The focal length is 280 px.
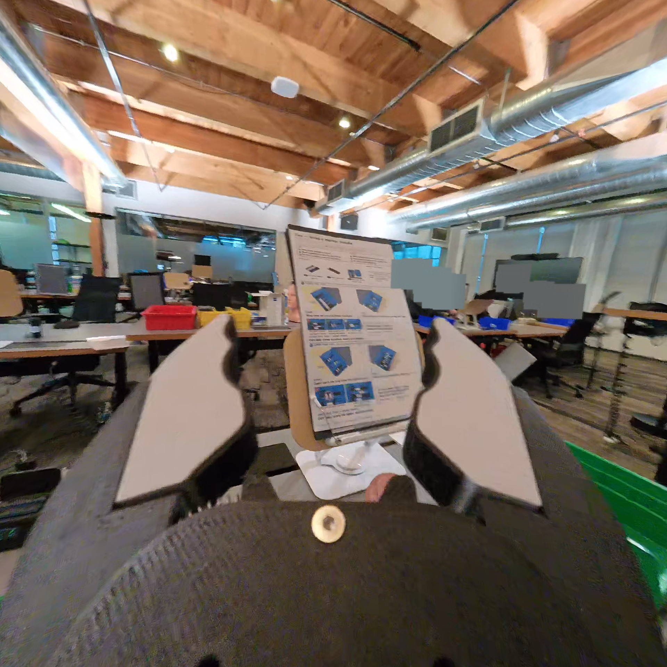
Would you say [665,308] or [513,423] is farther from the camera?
[665,308]

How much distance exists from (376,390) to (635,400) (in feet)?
14.377

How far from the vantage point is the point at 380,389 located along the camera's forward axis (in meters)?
0.582

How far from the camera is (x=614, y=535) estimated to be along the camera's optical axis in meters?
0.052

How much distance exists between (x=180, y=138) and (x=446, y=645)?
6.025 meters

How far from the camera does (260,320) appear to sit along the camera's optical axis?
201.3 cm

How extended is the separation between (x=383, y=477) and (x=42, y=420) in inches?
105.96

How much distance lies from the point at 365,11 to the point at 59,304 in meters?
4.330

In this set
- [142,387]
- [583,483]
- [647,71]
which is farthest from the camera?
[647,71]

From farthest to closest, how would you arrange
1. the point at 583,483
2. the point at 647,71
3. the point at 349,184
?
the point at 349,184 > the point at 647,71 > the point at 583,483

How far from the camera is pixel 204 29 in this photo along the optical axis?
246.1cm

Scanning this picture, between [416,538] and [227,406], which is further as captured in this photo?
[227,406]

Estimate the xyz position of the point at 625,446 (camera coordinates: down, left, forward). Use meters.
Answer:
(0.886, -2.293, 2.201)

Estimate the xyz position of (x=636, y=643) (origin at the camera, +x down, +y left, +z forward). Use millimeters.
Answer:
(45, -44, 41)

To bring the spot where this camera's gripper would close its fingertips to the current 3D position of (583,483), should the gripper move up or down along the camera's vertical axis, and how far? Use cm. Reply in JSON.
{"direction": "down", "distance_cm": 4.1}

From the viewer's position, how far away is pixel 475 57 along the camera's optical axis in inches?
96.30

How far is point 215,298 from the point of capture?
2.498m

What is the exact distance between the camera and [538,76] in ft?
8.556

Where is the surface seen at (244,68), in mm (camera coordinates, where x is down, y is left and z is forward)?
(-2565, 862, 2706)

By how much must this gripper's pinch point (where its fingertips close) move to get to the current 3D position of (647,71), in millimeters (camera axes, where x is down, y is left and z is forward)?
(-1705, -2052, 1686)

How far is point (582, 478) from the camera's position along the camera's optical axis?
6.1 centimetres

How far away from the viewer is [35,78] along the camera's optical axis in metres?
2.409

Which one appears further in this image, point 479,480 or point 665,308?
point 665,308

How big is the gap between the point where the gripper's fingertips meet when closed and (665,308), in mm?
2218

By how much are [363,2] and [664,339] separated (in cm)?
658.9

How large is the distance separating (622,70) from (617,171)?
8.742 feet

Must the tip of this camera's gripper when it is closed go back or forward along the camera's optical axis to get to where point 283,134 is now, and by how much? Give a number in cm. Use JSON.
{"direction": "forward", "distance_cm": 389.8}
